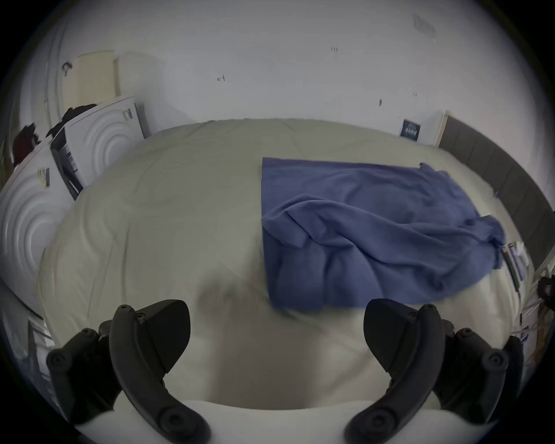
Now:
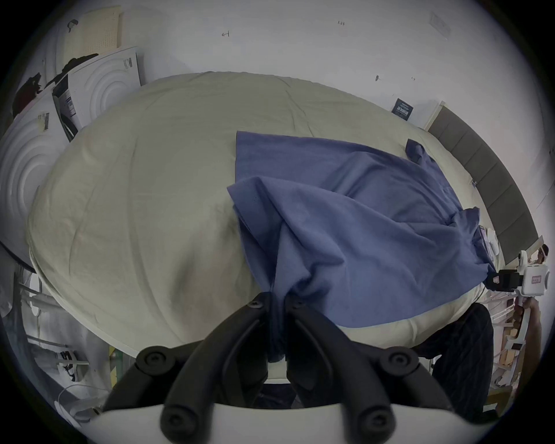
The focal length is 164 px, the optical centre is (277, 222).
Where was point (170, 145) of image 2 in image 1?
[154, 245]
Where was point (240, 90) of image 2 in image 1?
[239, 140]
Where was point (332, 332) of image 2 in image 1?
on the gripper
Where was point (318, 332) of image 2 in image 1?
on the gripper
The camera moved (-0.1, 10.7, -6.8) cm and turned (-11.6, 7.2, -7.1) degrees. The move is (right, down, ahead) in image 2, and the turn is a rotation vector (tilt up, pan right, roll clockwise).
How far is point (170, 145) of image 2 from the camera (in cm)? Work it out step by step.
Match in image 1: (154, 245)
Lens distortion: too large to triangulate
Estimated depth ~ 22.2 cm
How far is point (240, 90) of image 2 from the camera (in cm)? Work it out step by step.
Match in image 1: (239, 140)
Lens distortion: too large to triangulate
Estimated depth ~ 39.9 cm
